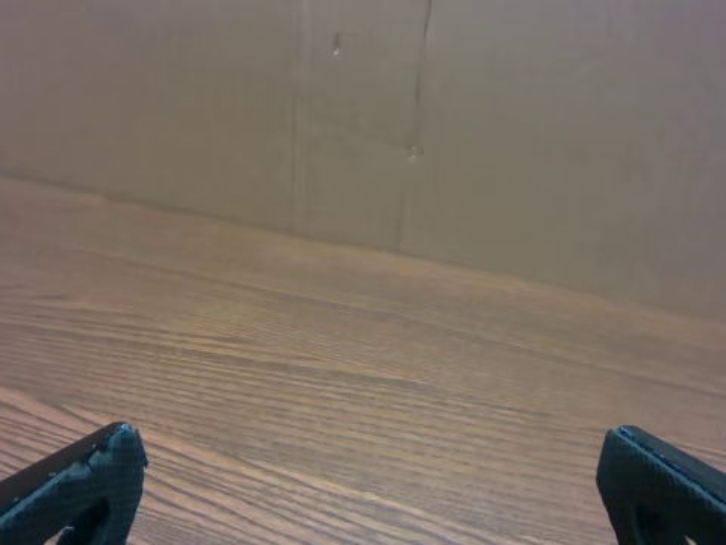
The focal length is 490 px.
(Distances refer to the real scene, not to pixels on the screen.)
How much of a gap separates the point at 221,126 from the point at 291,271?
0.732ft

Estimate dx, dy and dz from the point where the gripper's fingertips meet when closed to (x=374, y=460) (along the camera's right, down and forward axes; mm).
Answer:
(6, 92, 235)

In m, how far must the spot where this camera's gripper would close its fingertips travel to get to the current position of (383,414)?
0.286

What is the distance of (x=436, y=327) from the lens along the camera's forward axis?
49.1 centimetres

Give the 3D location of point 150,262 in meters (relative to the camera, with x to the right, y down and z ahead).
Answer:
(-0.239, -0.011, 0.554)

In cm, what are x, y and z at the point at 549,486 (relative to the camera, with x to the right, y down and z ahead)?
(12.4, 14.3, 32.3)

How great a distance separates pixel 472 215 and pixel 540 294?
12.4 centimetres

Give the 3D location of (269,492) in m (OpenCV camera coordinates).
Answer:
(-0.056, 0.134, 0.299)

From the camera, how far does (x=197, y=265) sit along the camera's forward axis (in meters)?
0.558

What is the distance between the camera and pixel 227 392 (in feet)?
1.233

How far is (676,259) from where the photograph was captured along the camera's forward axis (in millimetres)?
558

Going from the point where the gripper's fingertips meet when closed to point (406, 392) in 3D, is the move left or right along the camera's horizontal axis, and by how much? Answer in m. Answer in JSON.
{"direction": "right", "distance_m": 0.034}

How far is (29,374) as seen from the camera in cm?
37.1

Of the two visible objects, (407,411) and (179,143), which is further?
(179,143)

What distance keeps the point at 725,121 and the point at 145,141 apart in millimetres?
695

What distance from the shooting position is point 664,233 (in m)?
0.551

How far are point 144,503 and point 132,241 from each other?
0.389 m

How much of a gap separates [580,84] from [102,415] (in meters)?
0.536

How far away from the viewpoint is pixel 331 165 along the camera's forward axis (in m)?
0.619

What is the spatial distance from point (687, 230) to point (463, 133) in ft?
0.902

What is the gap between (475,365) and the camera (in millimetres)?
438

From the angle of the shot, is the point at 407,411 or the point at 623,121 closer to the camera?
the point at 407,411

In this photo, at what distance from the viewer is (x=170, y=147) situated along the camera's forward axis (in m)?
0.668

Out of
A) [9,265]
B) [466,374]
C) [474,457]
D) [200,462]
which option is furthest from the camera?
[9,265]

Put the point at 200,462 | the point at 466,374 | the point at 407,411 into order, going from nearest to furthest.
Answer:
the point at 200,462 → the point at 407,411 → the point at 466,374

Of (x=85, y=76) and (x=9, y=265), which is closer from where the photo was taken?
(x=9, y=265)

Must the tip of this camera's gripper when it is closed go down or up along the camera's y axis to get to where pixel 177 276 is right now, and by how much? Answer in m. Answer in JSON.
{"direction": "up", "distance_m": 0.030}
